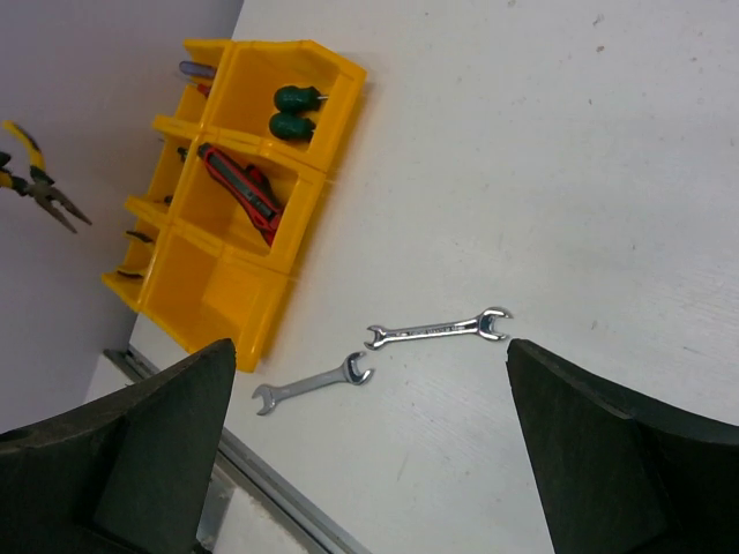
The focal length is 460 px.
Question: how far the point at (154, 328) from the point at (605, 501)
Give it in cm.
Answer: 71.5

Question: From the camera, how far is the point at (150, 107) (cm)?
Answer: 68.7

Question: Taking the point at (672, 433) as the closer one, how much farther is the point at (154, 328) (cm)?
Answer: 62.0

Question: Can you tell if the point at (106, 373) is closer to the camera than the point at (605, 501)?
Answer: No.

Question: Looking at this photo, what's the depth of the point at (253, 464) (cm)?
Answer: 51.8

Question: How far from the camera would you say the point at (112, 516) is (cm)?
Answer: 7.9

